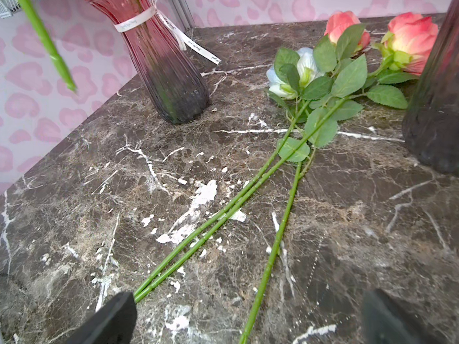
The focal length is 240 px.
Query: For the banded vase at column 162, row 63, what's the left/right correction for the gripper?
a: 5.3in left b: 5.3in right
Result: a
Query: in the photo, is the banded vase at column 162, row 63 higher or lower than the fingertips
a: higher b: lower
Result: a
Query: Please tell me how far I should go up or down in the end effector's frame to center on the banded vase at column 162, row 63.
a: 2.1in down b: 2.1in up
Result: b
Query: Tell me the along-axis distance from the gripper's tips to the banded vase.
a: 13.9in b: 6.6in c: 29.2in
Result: a
